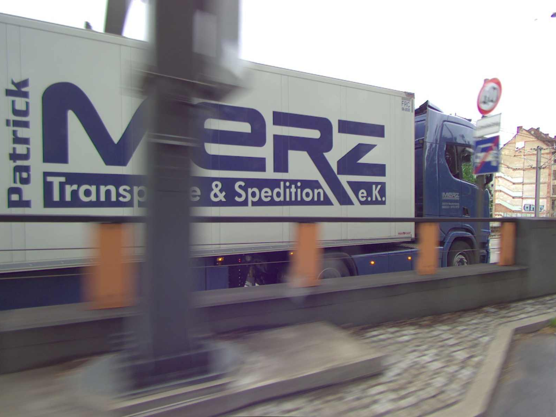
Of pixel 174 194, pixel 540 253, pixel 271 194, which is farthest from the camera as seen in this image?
pixel 540 253

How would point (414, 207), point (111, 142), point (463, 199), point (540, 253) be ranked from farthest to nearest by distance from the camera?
1. point (463, 199)
2. point (414, 207)
3. point (540, 253)
4. point (111, 142)

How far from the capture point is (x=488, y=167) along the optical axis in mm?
5798

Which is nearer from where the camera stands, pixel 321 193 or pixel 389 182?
pixel 321 193

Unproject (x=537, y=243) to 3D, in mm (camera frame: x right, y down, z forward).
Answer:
(4288, 550, 5804)

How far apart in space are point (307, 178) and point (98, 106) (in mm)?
3243

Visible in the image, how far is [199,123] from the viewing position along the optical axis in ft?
7.44

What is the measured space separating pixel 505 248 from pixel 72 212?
243 inches

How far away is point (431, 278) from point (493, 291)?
1.52m

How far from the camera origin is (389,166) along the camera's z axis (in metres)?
7.48

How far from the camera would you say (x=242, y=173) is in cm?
522

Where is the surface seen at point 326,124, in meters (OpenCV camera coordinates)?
(0.83, -1.39, 5.92)

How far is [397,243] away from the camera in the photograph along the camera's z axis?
7409 mm

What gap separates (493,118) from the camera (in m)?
5.71

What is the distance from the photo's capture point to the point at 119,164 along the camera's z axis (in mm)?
4386

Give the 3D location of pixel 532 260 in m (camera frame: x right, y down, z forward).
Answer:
(4.18, 0.81, 5.74)

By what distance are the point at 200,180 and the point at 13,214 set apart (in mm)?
1432

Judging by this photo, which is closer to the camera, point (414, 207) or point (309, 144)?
point (309, 144)

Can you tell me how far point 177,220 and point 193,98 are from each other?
790 millimetres

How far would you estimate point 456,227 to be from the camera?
7950 millimetres

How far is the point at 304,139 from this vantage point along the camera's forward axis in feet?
18.9

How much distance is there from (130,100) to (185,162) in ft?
1.83

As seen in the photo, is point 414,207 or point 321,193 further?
point 414,207
